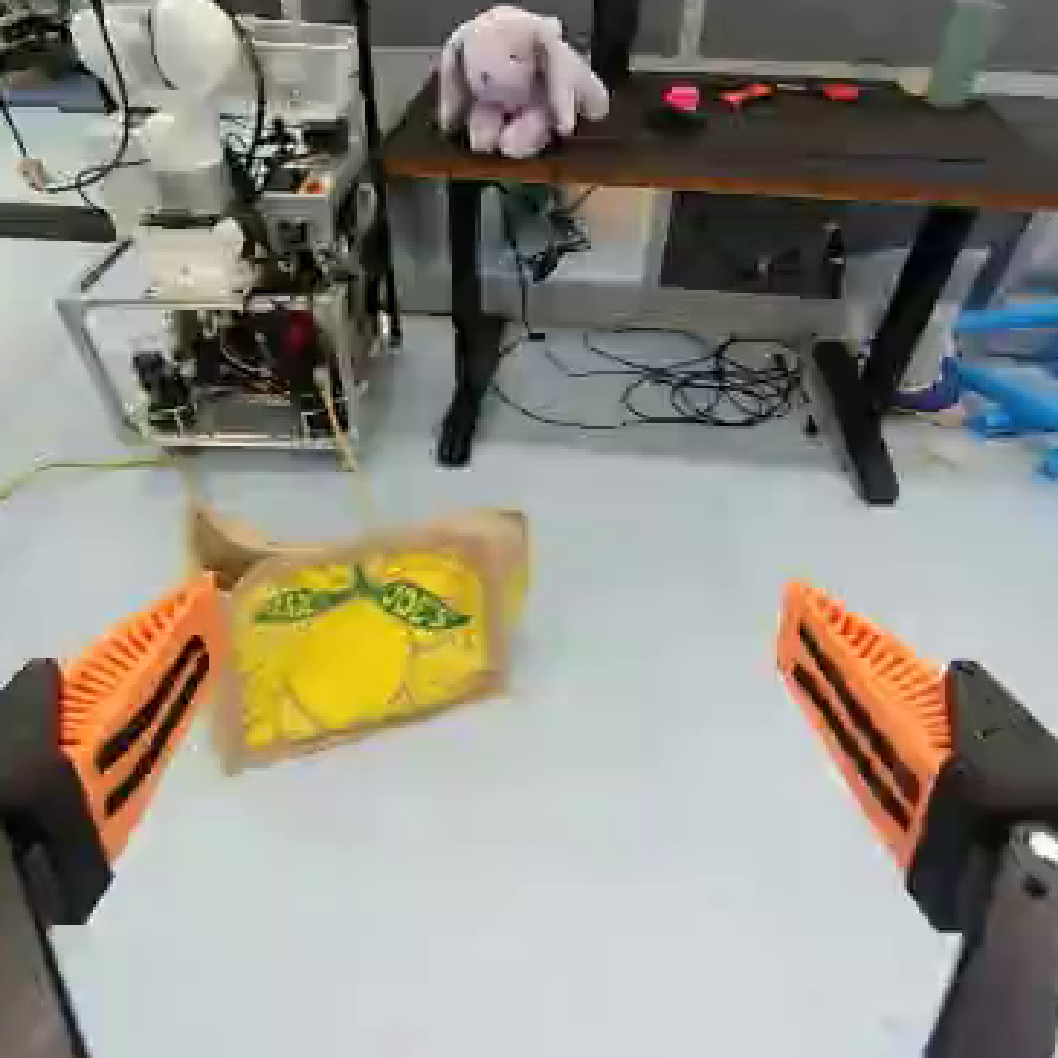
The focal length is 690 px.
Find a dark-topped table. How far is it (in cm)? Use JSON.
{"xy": [824, 157], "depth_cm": 107.9}
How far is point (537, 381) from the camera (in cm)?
172.1
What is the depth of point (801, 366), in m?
1.775
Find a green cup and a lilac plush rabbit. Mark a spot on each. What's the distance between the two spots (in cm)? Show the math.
Green cup: pixel (966, 53), depth ≈ 122.0 cm
Lilac plush rabbit: pixel (511, 85), depth ≈ 100.2 cm
Difference across the image ≈ 83.1 cm
Depth difference = 122.0 - 100.2 = 21.8 cm
Straight-line distance = sqrt(difference across the image^2 + depth difference^2) = sqrt(83.1^2 + 21.8^2) = 85.9 cm
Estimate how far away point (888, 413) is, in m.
1.625
